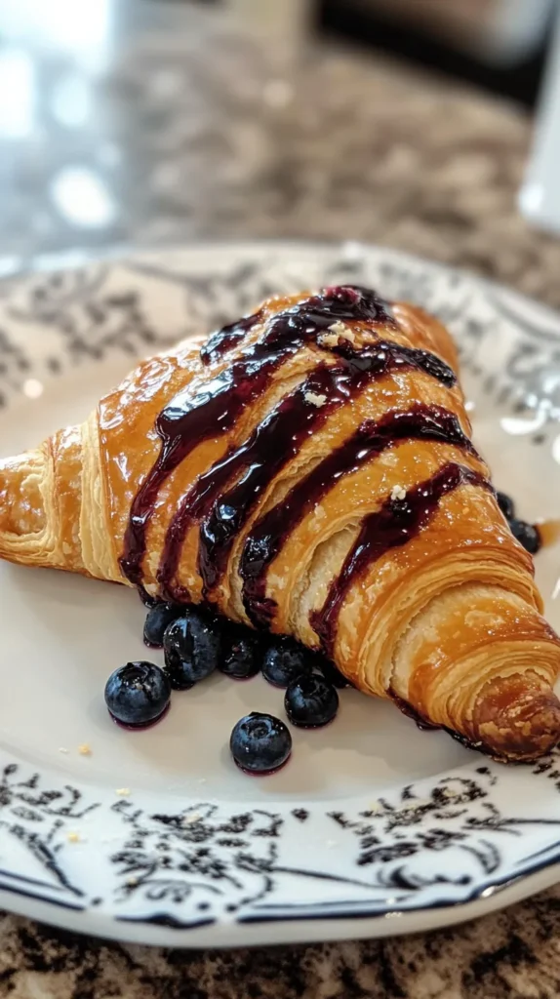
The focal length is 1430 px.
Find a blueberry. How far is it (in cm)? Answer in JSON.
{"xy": [190, 649], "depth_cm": 31.9}
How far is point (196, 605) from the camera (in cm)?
33.0
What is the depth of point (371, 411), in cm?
32.2
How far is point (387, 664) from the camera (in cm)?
30.8
